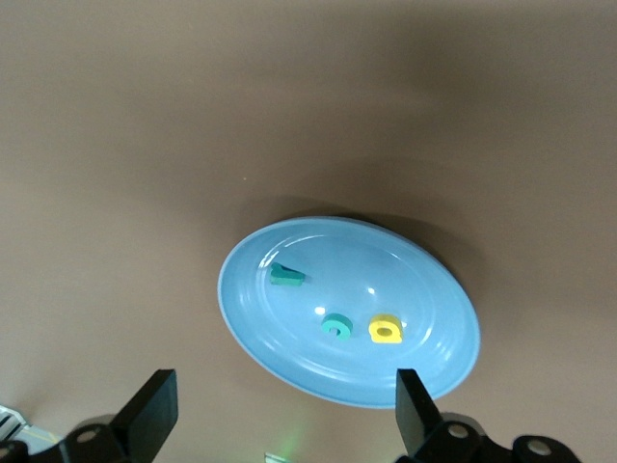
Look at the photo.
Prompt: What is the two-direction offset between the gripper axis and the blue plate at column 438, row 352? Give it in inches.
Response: Shift 4.2 in right and 1.5 in down.

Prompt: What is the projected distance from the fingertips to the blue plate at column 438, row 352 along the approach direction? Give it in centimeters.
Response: Looks like 11.7 cm.

